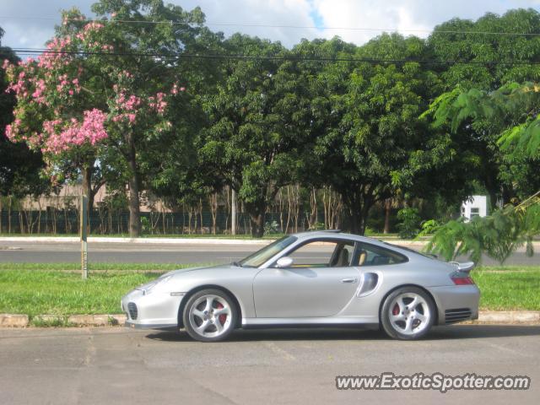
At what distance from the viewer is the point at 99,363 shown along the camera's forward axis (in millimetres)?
7691

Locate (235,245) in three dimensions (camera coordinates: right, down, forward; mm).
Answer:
(-1405, 1752, 30375)

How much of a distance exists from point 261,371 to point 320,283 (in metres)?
1.86

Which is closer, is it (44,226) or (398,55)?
(398,55)

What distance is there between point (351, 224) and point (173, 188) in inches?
382

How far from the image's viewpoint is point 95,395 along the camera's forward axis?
6332mm

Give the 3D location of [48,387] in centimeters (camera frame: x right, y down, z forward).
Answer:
(-198, 166, 661)

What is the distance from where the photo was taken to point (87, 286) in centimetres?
1322

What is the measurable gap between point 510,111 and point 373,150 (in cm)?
2186

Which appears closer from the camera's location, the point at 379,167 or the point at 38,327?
the point at 38,327

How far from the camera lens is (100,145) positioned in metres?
31.1

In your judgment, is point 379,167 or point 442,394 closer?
point 442,394

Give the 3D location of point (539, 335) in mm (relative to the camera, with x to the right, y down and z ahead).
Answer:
(3498, 1725, 9586)

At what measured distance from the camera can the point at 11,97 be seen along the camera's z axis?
122ft

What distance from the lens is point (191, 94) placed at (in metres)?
32.0

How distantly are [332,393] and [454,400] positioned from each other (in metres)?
1.03

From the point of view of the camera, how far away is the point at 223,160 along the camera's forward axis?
34000mm

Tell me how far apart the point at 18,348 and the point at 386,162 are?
27.0m

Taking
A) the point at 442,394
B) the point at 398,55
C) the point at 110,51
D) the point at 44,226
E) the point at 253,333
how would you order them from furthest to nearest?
the point at 44,226 > the point at 398,55 > the point at 110,51 > the point at 253,333 > the point at 442,394

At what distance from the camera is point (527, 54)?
3606 centimetres

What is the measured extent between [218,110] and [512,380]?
1125 inches

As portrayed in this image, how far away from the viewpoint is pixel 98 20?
96.9 feet

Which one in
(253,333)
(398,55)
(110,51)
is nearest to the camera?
(253,333)
